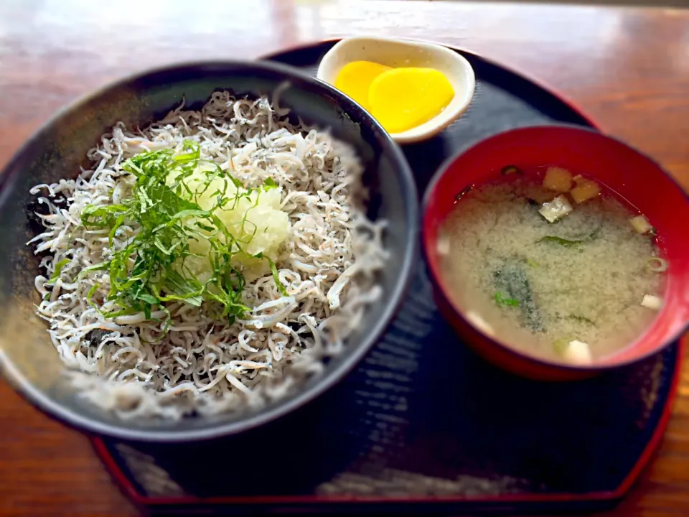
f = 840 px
the yellow pickled radish slice located at [408, 97] width estimate: 42 mm
range to the soup broth: 387 mm
far object the small white dish vs the green herb garnish located at [172, 238]: The small white dish
the soup broth measured width: 105 mm
bigger (the small white dish or the wakame seaweed located at [519, 292]): The small white dish
the green herb garnish located at [172, 238] width, estimated: 66 mm
